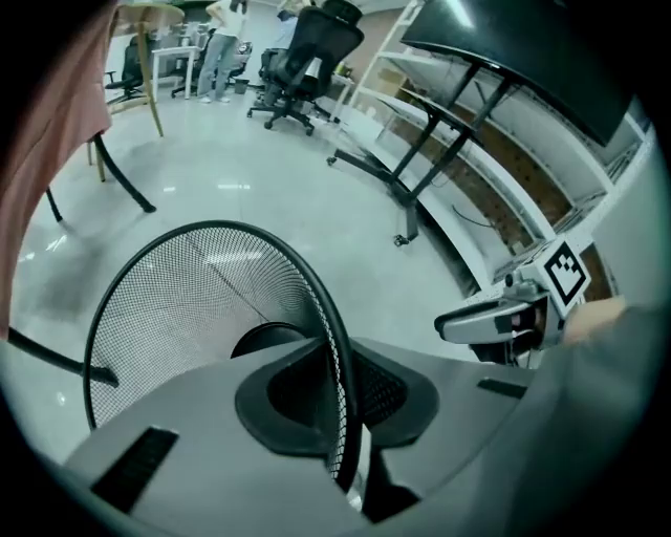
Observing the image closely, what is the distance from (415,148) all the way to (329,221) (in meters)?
0.752

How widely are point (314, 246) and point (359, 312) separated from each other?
0.254m

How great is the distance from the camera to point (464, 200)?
1067mm

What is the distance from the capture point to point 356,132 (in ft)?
3.963

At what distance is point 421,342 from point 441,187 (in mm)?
1398

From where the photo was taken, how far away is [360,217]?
0.728 meters

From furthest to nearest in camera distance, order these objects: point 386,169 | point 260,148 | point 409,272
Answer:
point 386,169 > point 260,148 > point 409,272

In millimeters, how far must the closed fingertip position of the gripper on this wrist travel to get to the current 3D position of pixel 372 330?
382

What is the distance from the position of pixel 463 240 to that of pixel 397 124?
1.640 m

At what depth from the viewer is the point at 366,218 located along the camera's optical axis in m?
0.748

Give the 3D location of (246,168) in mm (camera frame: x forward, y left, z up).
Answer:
(615, 393, 446)

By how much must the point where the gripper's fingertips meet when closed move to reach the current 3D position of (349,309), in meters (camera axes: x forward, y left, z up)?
(0.340, -0.044, -0.080)

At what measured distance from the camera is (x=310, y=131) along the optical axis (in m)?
1.165

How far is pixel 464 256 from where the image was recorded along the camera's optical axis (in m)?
0.724

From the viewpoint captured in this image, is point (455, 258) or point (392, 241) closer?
point (392, 241)

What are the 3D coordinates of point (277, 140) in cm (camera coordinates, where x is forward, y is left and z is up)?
(90.8, 38.1, 87.3)

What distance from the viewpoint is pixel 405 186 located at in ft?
3.158

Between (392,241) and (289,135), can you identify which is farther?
(289,135)

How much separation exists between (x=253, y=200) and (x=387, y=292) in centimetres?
59.2

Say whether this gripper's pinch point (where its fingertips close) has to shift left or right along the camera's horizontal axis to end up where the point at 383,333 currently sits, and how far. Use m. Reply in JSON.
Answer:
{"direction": "right", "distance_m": 0.151}

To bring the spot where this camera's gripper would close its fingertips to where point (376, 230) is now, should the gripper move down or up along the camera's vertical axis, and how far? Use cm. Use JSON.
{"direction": "up", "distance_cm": 21.7}

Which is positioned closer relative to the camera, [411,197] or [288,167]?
[288,167]

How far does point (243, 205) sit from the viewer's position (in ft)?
1.633

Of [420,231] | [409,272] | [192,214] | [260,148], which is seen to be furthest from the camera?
[420,231]

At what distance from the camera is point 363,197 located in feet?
2.816

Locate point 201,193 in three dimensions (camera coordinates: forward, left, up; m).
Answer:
(0.448, 0.470, 0.257)

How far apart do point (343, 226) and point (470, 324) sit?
572 mm
